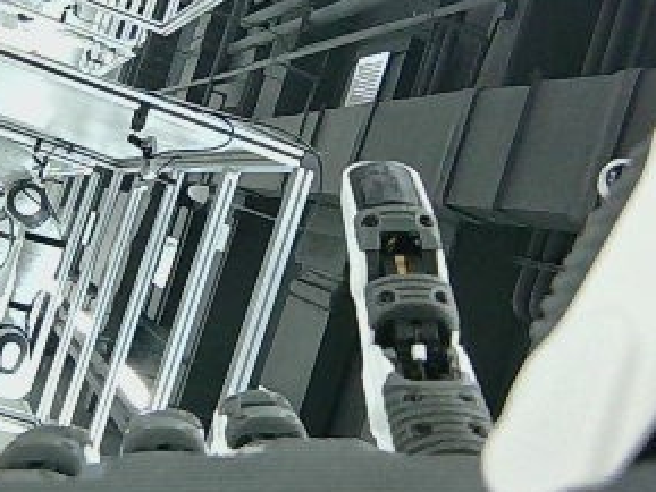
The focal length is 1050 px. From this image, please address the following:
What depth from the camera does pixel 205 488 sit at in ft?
0.393

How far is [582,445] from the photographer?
88 millimetres

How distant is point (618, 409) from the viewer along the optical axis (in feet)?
0.286

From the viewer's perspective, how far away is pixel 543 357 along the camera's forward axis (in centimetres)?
9.8

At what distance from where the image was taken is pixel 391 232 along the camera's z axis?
0.935 feet

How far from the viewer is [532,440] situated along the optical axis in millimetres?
92

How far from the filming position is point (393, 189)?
29.6cm

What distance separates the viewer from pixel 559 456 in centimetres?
8.9
